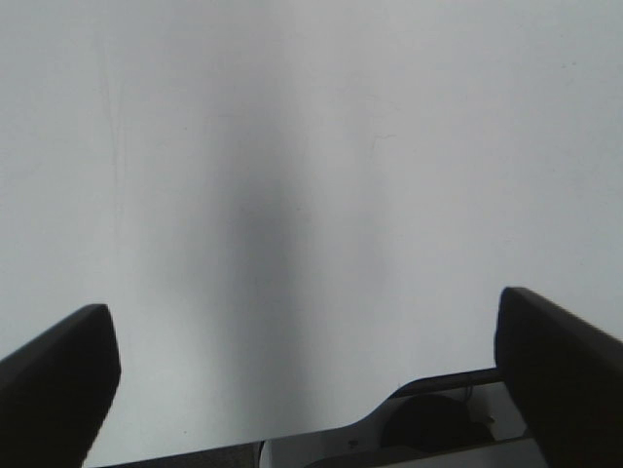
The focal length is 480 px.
Prompt: Is the spot at pixel 558,106 less than 20 cm away from where the picture was taken? Yes or no?
Response: no

Prompt: Can you estimate how far the spot at pixel 382,278 is from the spot at pixel 586,262? (in centimeters) Tell me briefly.
Response: Around 16.6 cm, point to point.

Prompt: What's the depth to the spot at pixel 586,262? (in centimeters) Tell me briefly.
Response: Estimated at 37.5 cm.

Prompt: What is the direct line distance between the spot at pixel 372,26 and the spot at pixel 93,239? (in centimeters) Tell me briefly.
Response: The distance is about 23.8 cm.

